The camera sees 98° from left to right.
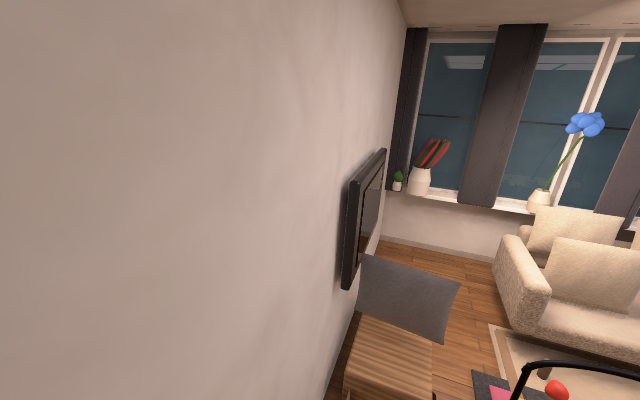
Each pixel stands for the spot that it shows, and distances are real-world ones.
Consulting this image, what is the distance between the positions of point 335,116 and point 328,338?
139.5 centimetres

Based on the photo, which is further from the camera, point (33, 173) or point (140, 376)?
point (140, 376)

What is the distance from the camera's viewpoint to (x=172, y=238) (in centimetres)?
44.9

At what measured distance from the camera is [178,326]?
49.6 cm

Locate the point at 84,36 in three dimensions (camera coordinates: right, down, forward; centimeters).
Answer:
(-24.7, -17.1, 29.3)

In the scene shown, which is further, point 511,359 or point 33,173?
point 511,359

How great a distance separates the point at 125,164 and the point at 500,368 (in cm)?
291.1

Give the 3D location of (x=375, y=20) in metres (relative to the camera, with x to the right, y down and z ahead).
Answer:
(0.304, -0.985, 1.530)

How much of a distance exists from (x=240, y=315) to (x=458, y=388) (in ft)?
7.19

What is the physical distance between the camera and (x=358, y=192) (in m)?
1.40

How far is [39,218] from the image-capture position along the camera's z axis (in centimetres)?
28.3

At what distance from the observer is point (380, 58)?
1851mm

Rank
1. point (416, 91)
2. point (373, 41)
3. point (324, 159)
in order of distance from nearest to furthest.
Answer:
point (324, 159), point (373, 41), point (416, 91)

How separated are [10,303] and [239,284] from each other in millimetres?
420

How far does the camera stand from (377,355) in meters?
1.95

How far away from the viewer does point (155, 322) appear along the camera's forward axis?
44.6 cm

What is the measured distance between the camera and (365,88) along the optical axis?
5.188 ft

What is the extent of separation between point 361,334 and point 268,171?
72.05 inches

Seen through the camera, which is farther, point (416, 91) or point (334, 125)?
point (416, 91)

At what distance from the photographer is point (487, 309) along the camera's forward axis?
9.484 feet

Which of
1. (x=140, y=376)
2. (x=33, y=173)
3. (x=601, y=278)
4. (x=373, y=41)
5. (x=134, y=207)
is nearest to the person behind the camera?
(x=33, y=173)

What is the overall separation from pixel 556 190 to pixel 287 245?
3.62 meters

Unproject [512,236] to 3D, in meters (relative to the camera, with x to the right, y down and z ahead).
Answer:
(1.984, 0.376, 2.874)
